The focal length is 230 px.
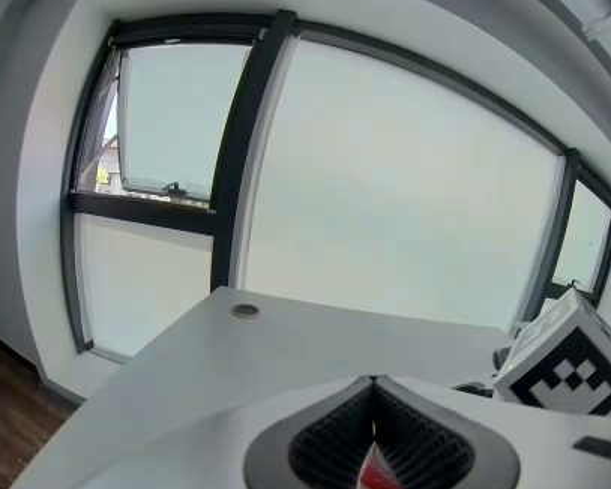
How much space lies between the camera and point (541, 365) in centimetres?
6.5

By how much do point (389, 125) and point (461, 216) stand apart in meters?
0.52

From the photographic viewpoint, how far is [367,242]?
36.07 inches

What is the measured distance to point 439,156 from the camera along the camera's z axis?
2.734ft

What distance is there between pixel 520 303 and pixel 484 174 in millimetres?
811

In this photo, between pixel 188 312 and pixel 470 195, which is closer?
pixel 188 312

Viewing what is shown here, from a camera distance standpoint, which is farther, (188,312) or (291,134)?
(291,134)

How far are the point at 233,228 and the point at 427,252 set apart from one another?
31.77 inches

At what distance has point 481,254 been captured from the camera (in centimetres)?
87.9

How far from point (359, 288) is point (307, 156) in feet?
1.93

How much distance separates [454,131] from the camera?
0.81 metres

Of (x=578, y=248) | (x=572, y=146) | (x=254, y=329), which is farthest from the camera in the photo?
(x=578, y=248)

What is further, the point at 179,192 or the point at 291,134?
the point at 179,192

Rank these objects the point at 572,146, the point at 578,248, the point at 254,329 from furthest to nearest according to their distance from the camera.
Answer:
the point at 578,248 → the point at 572,146 → the point at 254,329

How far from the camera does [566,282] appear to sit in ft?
2.75

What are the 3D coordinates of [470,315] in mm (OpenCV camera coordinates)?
(846, 374, 933)

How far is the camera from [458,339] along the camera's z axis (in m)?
0.45

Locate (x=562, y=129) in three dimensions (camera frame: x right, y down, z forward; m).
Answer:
(1.220, -0.646, 0.612)

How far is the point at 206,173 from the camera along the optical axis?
98.6cm

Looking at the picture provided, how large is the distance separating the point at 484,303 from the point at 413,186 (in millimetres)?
745

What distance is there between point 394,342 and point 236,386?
32.1 centimetres

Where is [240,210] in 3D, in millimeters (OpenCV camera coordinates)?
(-246, -128, 887)

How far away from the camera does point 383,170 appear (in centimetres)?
86.5
